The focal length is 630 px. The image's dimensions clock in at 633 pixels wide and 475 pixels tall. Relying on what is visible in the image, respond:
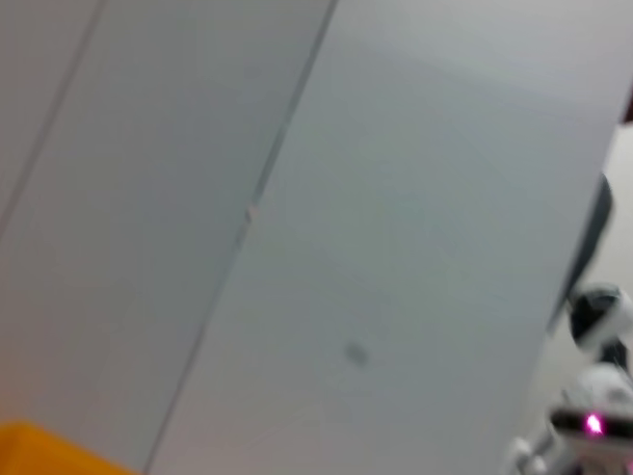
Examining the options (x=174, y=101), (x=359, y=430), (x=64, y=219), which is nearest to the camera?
(x=64, y=219)

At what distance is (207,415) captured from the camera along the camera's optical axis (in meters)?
0.80

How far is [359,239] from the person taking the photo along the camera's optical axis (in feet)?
2.64

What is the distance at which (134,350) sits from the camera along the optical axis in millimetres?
666

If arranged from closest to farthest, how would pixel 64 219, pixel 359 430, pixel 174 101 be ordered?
pixel 64 219, pixel 174 101, pixel 359 430

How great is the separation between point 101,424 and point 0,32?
16.41 inches

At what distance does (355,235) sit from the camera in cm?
80.5

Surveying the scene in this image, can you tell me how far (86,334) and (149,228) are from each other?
11.4 centimetres

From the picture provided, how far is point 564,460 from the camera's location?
5.739ft

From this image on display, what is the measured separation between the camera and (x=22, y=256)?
18.26 inches

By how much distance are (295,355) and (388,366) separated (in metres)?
0.12

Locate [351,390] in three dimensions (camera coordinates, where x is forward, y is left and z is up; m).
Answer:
(0.775, -0.043, -0.187)

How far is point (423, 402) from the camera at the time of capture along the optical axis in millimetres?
762

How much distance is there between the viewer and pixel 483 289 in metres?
0.77

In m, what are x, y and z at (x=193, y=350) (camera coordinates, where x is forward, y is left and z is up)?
(0.808, 0.157, -0.145)

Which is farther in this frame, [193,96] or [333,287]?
[333,287]

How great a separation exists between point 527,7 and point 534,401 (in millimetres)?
1918

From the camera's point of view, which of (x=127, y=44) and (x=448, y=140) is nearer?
(x=127, y=44)

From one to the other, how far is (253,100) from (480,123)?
28.9 centimetres

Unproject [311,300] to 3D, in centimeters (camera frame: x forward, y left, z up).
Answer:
(80.0, 0.7, -8.1)

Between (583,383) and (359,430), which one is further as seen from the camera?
(583,383)

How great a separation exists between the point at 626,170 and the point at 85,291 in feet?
7.68

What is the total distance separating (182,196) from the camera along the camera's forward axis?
655 millimetres
